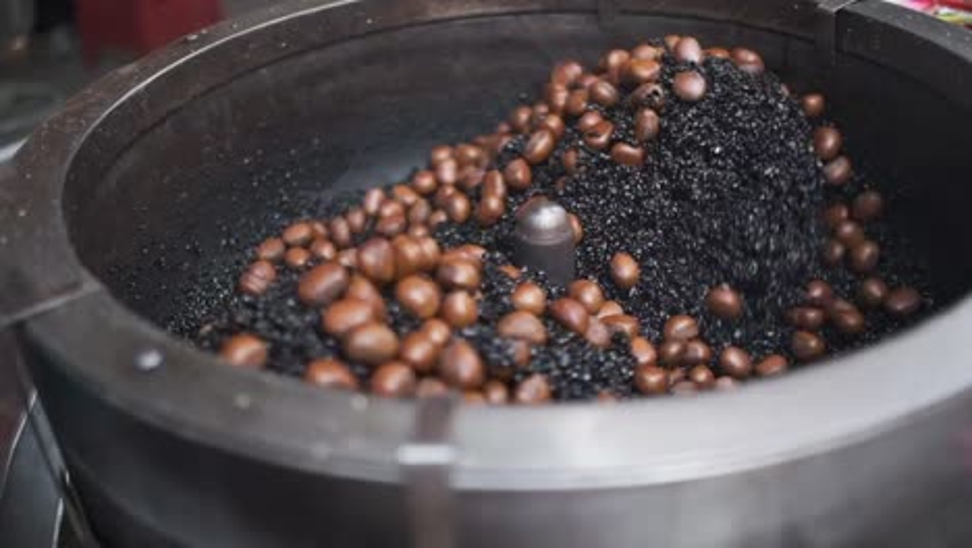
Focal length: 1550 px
<question>is the metal bolt at (545, 239) thinner than 2.6 centimeters across
Answer yes or no.</question>
<answer>no</answer>
<question>How far off is the metal bolt at (545, 239) from whoever took this picture, in centimeters?</question>
<answer>around 110.1 centimeters</answer>
